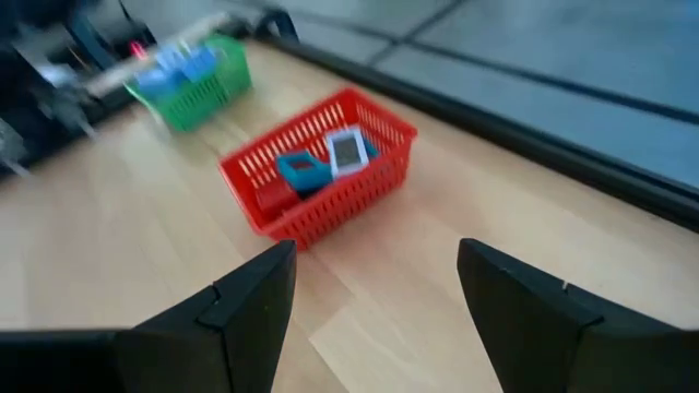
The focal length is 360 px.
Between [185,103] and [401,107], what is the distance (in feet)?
0.93

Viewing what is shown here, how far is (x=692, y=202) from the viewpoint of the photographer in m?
0.24

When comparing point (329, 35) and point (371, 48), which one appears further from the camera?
point (329, 35)

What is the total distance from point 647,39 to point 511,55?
0.59 metres

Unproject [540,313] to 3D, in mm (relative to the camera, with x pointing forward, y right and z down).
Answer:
(68, 37, 23)

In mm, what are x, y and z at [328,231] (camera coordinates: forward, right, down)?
(312, -17, 33)

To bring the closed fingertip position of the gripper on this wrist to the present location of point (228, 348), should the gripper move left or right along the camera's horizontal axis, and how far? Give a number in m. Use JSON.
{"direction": "left", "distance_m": 0.031}

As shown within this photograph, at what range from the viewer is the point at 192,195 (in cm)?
39.5

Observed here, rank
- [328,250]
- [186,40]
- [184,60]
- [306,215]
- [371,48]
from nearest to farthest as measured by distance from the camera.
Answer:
[306,215] → [328,250] → [184,60] → [186,40] → [371,48]

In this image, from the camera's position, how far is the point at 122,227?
390 millimetres

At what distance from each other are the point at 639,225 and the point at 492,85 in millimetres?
1645

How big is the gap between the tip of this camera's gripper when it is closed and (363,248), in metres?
0.19

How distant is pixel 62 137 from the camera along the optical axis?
1.769 ft

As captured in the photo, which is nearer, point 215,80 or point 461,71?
point 215,80

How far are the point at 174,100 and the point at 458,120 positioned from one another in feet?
1.15

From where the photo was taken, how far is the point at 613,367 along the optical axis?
0.05 meters

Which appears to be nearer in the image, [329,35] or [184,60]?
[184,60]

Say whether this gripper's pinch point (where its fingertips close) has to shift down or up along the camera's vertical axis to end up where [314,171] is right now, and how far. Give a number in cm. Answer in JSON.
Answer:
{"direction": "up", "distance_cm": 3.8}

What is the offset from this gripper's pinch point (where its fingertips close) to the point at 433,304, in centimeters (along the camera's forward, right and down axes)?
(14.2, 5.0, 5.9)

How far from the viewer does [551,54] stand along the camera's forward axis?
1.77 m

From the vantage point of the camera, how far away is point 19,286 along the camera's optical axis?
1.206 feet

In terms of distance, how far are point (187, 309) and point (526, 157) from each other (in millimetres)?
317

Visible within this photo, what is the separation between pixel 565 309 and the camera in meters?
0.06

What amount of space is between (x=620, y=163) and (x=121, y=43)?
253.1cm

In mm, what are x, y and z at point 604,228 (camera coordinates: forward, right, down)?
(256, 187, 25)

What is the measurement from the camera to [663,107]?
1378 millimetres

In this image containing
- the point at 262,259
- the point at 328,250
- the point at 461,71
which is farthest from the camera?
the point at 461,71
